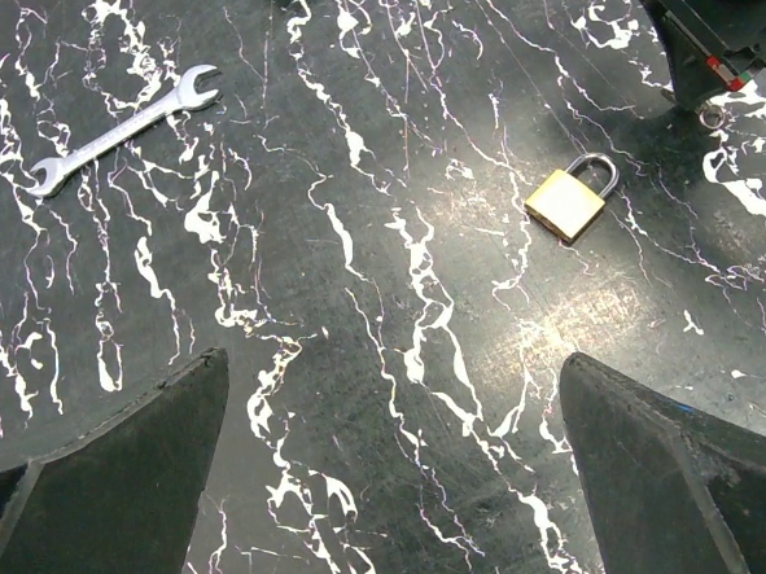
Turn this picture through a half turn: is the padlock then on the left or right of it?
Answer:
Left.
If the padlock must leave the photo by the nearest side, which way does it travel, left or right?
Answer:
Right.
